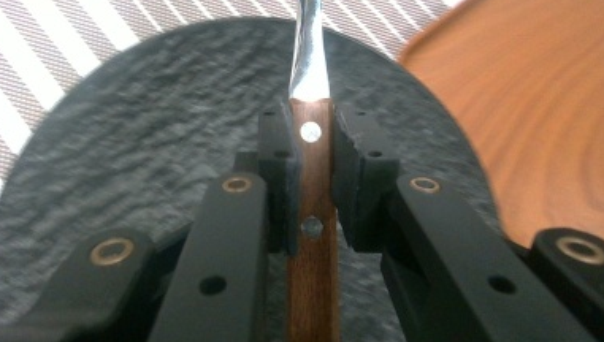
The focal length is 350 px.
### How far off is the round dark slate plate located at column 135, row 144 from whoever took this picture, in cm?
In this image, the depth of the round dark slate plate located at column 135, row 144 is roughly 14.7 cm.

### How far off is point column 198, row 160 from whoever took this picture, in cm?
In this image, the depth of point column 198, row 160 is roughly 15.3 cm.

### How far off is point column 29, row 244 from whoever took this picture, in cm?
In this image, the depth of point column 29, row 244 is roughly 12.9 cm.

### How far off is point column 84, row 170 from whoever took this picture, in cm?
In this image, the depth of point column 84, row 170 is roughly 14.0 cm.

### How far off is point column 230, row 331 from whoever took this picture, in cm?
In this image, the depth of point column 230, row 331 is roughly 4.6 cm.

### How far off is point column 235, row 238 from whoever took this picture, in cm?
In this image, the depth of point column 235, row 238 is roughly 6.2 cm.

